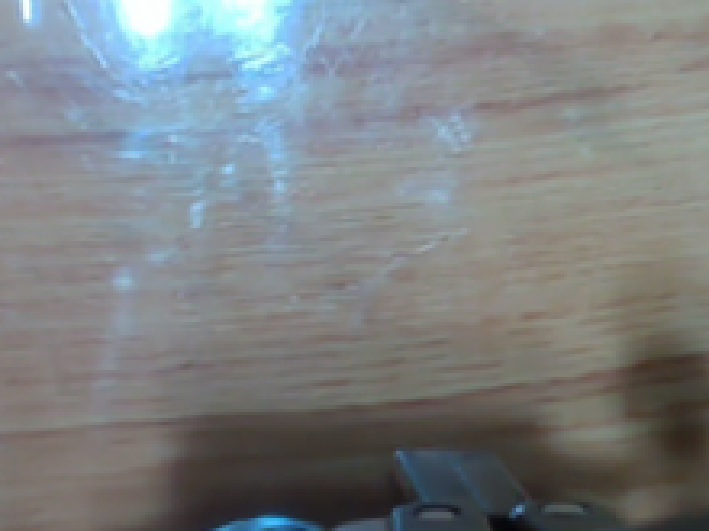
<question>Let me know whether pixel (140, 345) is farther from the camera than 600 mm.</question>
<answer>No.</answer>
<question>Given 700 mm, is pixel (572, 53) nearer the camera than that?</question>
<answer>Yes.</answer>
<question>Depth of pixel (581, 75) from the viewer?</question>
<answer>401 mm.</answer>
<question>Please estimate how far pixel (581, 75) lies from pixel (140, 345).</question>
<answer>141 mm.</answer>
